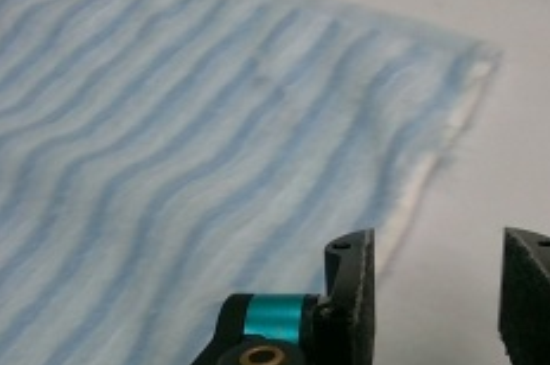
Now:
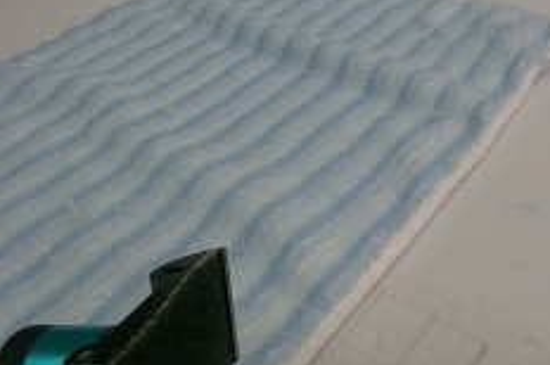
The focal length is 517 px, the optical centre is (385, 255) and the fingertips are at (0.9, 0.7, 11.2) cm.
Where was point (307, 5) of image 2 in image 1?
[91, 57]
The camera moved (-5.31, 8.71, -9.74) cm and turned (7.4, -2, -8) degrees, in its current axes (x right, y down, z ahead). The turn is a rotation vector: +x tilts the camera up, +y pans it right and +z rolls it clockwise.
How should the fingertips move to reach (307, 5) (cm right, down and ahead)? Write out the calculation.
In image 1: (91, 57)
Lens distortion: small
Corrected for the turn = (91, 57) rotated by (-7.4, 2, 8) degrees = (150, 98)
Disparity in x = 150 − 307 = -157 px
Pixels from centre = 150 − 385 = -235 px
Depth = (focal length × move right − pixels from centre × move ahead) ÷ disparity = (517 × (-5.31) − (-235) × (-9.74)) ÷ (-157) = (-2745.27 − 2288.9) ÷ (-157) = -5034.17 ÷ (-157) = 32.1 cm
Right of the camera = (x − centre x) × depth ÷ focal length = (307 − 385) × 32.1 ÷ 517 = -4.8 cm
Down from the camera = (y − centre y) × depth ÷ focal length = (5 − 255) × 32.1 ÷ 517 = -15.5 cm
Offset = (right, down, depth) − fingertips = (-4.8, -15.5, 32.1) − (0.9, 0.7, 11.2) = (-5.7, -16.2, 20.9) cm
Would the fingertips close on that exact spot? no
